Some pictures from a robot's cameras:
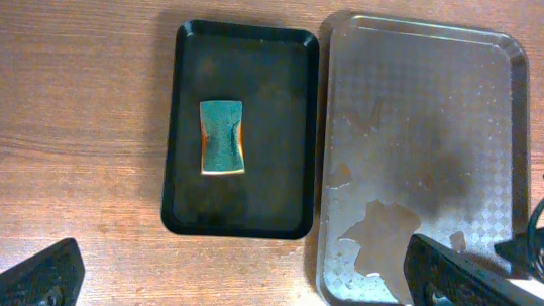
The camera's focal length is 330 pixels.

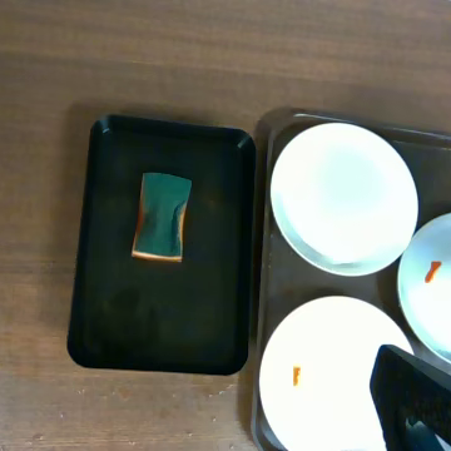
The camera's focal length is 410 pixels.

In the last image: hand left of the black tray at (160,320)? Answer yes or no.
no
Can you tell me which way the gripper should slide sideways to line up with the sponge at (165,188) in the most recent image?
left
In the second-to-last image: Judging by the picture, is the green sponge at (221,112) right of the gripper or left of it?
left
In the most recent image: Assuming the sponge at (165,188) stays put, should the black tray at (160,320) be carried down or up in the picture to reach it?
up
